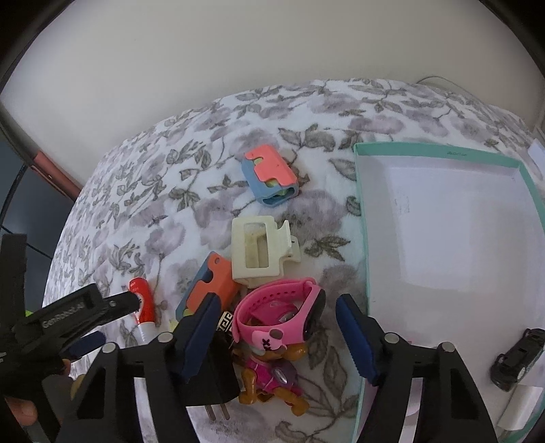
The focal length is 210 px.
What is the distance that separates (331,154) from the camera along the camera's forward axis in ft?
0.662

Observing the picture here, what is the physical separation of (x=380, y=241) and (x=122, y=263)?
30.3cm

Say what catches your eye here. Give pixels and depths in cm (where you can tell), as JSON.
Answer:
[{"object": "pink watch", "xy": [282, 306], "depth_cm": 12.7}, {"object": "black plug", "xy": [214, 368], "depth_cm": 10.7}, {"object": "black toy car", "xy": [517, 357]}, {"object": "teal-rimmed white box", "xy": [364, 203]}]

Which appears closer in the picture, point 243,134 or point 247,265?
point 247,265

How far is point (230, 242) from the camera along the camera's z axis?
19.2 centimetres

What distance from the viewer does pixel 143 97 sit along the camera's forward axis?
1.245ft

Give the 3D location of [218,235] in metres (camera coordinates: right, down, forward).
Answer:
(-0.057, -0.004, 0.199)

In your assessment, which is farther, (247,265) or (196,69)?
(196,69)

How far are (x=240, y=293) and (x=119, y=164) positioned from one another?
50.2 centimetres

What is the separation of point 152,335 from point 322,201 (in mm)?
207

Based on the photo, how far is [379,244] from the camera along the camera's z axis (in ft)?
0.485

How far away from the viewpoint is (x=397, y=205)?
0.155 meters

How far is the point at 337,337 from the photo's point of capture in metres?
0.133

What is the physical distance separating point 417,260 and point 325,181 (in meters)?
0.110

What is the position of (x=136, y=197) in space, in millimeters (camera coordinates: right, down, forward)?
(-233, -71, 288)

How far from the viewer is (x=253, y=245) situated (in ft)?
0.507

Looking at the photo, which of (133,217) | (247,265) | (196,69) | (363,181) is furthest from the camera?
(196,69)

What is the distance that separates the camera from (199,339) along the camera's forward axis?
8.2cm
